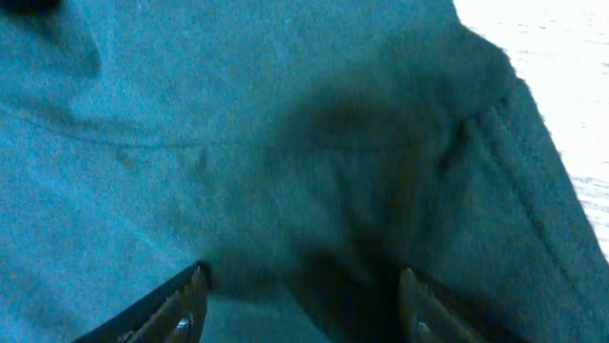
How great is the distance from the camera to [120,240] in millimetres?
109

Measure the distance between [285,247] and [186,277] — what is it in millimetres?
30

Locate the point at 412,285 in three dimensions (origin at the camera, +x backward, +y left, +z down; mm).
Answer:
(-84, -30, 32)

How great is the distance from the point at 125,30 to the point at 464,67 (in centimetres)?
11.4

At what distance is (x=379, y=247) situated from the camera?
96 mm

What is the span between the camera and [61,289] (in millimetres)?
114

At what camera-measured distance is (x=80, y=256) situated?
0.112 meters

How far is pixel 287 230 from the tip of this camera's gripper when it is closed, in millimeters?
17

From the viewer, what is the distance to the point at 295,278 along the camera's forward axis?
98mm

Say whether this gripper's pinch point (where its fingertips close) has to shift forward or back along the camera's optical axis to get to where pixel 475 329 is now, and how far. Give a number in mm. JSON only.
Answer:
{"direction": "back", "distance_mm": 37}

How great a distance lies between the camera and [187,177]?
0.101m

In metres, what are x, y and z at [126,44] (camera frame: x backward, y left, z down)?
(-0.108, 0.062, -0.044)

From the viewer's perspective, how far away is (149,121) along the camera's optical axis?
4.11 inches

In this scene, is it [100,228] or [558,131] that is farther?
[100,228]

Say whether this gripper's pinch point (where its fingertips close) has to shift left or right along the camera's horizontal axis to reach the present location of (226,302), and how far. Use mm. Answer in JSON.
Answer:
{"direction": "left", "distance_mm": 25}

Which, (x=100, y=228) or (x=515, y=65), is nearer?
(x=515, y=65)

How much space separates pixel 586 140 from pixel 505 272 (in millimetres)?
45

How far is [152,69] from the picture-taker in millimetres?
105

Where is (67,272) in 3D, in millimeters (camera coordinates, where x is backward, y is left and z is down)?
(-113, 87, 38)

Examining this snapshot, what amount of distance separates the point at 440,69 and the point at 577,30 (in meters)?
0.038

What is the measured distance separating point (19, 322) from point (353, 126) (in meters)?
0.144

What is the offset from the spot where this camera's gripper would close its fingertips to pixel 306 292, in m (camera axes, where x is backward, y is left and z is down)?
(-0.004, -0.002, 0.004)

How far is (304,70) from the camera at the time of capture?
0.098 meters

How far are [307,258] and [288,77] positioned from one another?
0.058 meters
